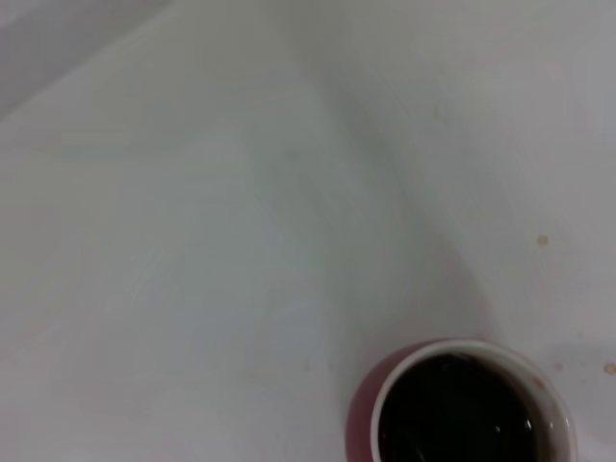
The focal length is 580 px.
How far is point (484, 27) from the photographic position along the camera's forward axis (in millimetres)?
393

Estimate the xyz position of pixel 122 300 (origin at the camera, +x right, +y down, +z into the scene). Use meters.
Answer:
(-0.108, 0.039, 0.331)

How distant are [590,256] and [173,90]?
0.897ft

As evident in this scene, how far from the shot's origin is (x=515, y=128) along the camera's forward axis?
0.367 m

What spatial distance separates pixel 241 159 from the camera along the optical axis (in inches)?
14.20

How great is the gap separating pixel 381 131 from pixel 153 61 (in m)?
0.157

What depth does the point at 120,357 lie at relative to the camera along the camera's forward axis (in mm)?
320

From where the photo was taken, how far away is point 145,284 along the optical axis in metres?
0.334

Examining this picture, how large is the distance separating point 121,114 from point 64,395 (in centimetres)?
17.2

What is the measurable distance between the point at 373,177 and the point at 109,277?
0.166 metres

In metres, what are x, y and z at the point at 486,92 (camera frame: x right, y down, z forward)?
(0.110, -0.089, 0.375)

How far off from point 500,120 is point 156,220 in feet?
0.725

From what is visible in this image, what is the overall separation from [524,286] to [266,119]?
185mm

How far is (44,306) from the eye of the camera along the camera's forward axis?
0.330 meters

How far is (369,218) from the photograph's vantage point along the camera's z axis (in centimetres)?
34.7

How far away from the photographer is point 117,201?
1.153 ft

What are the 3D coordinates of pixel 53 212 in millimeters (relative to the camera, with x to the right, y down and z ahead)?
(-155, -12, 349)

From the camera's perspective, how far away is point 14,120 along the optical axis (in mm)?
371
